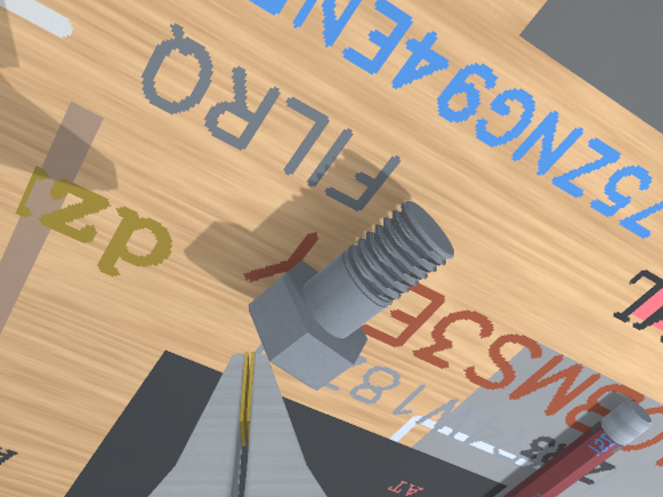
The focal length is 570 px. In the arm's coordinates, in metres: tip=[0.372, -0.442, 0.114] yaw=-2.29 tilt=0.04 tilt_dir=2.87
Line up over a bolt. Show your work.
Bolt: at (345, 296)
Where the gripper would land: (255, 244)
Offset right in the picture ≈ 0.025 m
Offset up in the picture ≈ -0.001 m
Picture right, in the arm's axes = (cos(yaw), sin(yaw)) = (cos(-2.29), sin(-2.29)) = (-0.659, -0.752)
Picture up, in the arm's axes = (-sin(yaw), cos(yaw)) = (0.752, -0.659)
Move = offset right × picture right + offset up × picture up = 0.025 × (-0.659, -0.752) + (-0.001) × (0.752, -0.659) = (-0.017, -0.018) m
New position = tip + move = (0.372, -0.442) + (-0.017, -0.018) = (0.355, -0.460) m
Length of the move = √((-0.017)² + (-0.018)²) = 0.025 m
Lined up before moving (within 0.02 m)? 0.025 ≥ 0.02, so no
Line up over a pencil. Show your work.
Pencil: at (577, 459)
Where the gripper would land: (255, 244)
Offset right in the picture ≈ 0.117 m
Offset up in the picture ≈ -0.099 m
Picture right, in the arm's axes = (cos(yaw), sin(yaw)) = (cos(-2.29), sin(-2.29)) = (-0.659, -0.752)
Picture up, in the arm's axes = (-sin(yaw), cos(yaw)) = (0.752, -0.659)
Move = offset right × picture right + offset up × picture up = 0.117 × (-0.659, -0.752) + (-0.099) × (0.752, -0.659) = (-0.152, -0.023) m
New position = tip + move = (0.372, -0.442) + (-0.152, -0.023) = (0.220, -0.465) m
Length of the move = √((-0.152)² + (-0.023)²) = 0.154 m
Lined up before moving (within 0.02 m)? 0.154 ≥ 0.02, so no
